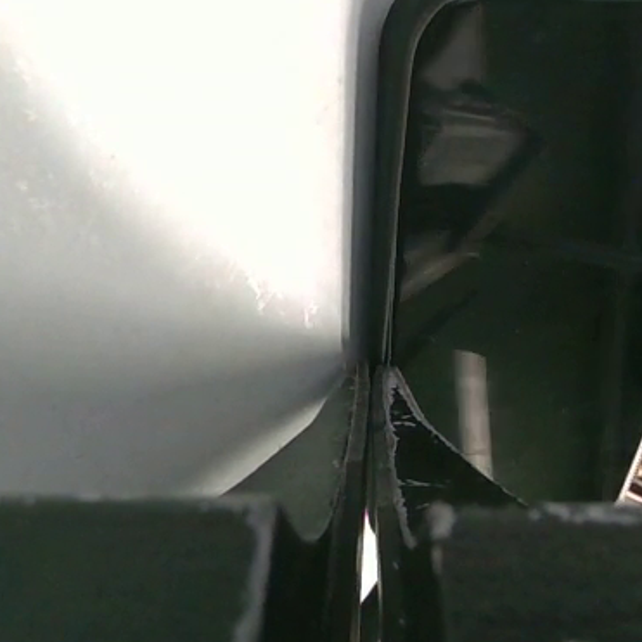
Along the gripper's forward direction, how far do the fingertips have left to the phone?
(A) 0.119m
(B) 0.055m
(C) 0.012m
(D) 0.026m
(D)
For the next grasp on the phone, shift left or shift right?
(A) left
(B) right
(B)
